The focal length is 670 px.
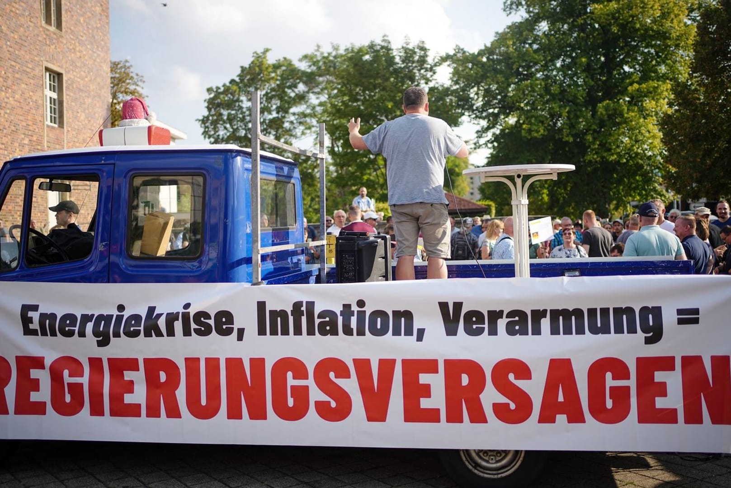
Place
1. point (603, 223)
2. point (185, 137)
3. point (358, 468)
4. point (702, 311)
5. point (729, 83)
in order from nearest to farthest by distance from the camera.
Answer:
point (702, 311)
point (358, 468)
point (603, 223)
point (729, 83)
point (185, 137)

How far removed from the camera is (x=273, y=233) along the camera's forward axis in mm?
5047

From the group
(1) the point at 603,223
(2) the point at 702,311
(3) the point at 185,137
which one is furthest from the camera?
(3) the point at 185,137

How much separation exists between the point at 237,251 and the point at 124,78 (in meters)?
32.2

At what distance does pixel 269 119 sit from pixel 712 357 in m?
40.2

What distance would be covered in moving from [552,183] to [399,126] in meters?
29.8

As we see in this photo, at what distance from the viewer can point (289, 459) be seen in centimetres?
461

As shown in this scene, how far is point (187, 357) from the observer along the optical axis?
4.03 m

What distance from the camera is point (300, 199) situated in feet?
18.3

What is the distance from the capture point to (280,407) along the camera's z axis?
12.9 feet

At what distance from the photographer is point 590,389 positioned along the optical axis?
367 cm

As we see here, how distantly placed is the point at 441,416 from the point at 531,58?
2950cm

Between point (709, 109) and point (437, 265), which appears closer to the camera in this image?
point (437, 265)

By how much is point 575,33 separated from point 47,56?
22369mm

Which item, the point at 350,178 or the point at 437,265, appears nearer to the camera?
the point at 437,265

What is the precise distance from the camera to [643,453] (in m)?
4.51

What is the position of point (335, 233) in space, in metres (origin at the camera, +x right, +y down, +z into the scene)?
(-0.48, -0.16, 10.73)

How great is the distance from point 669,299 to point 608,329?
36 cm

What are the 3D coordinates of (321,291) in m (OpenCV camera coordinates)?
(-0.26, 0.28, 3.91)

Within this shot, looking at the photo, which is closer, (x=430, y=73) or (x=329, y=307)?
(x=329, y=307)

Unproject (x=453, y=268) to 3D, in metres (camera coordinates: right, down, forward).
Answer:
(0.66, 0.18, 5.02)

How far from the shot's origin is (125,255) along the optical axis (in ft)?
14.0

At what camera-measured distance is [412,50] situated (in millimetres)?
35375
